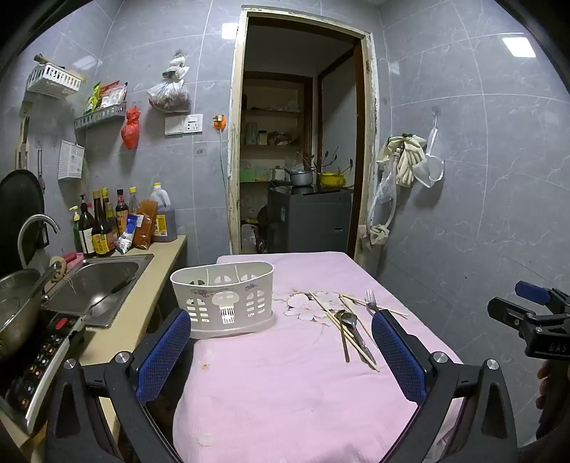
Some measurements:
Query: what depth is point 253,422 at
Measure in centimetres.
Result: 22.3 centimetres
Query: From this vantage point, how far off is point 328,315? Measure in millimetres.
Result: 458 millimetres
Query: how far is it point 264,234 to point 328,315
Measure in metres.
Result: 1.631 metres
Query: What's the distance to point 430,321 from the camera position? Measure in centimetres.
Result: 82.6 centimetres
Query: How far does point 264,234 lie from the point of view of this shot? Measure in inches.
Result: 80.5 inches
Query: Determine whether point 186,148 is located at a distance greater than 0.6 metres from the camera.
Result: Yes
